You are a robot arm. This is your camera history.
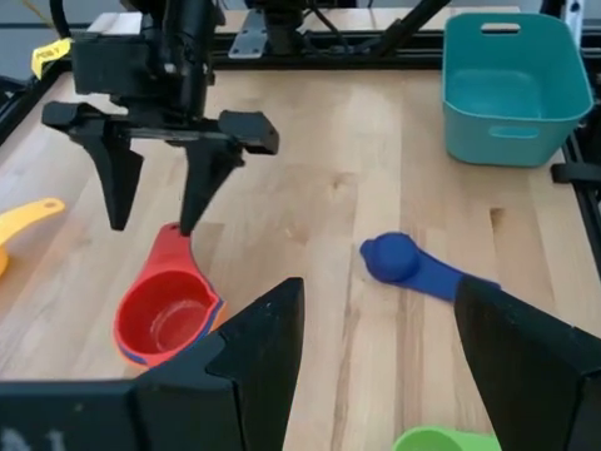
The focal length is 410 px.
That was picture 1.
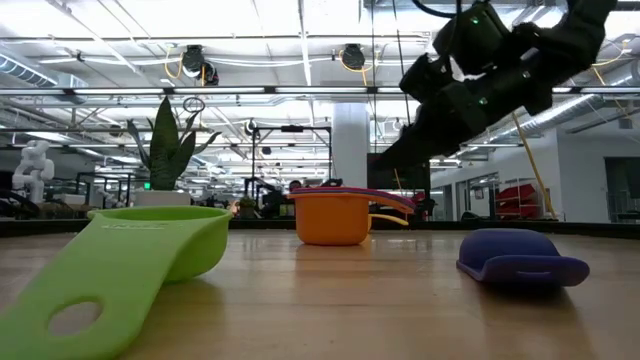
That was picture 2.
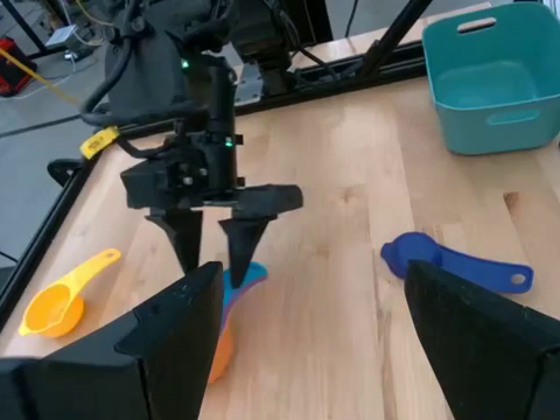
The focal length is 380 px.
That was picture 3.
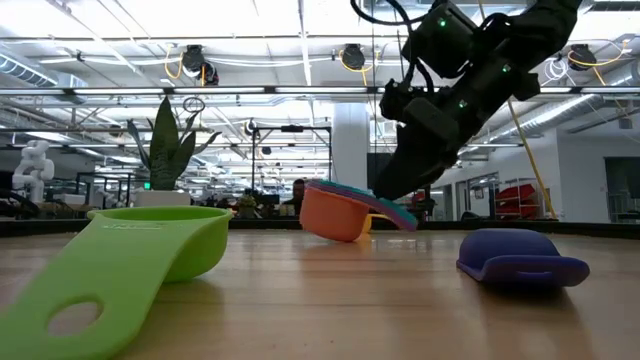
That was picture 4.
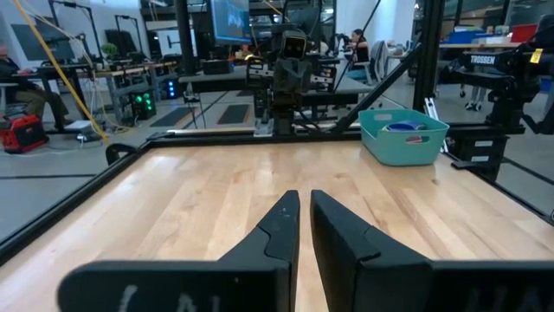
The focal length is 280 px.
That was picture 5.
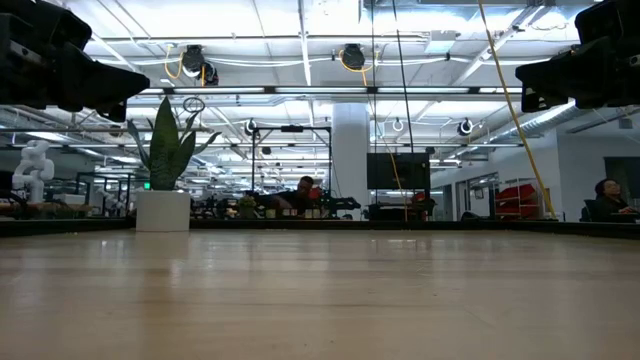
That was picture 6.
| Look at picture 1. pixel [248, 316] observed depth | 8.2 centimetres. |
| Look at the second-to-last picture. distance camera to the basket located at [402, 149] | 55.9 centimetres. |
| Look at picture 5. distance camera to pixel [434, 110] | 68.6 centimetres. |
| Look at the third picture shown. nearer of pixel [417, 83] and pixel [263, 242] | Pixel [263, 242]. |
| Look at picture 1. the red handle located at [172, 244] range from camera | 37.5 centimetres. |
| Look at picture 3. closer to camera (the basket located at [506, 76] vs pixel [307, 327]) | Pixel [307, 327]. |
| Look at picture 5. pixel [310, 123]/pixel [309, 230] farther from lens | Pixel [310, 123]. |
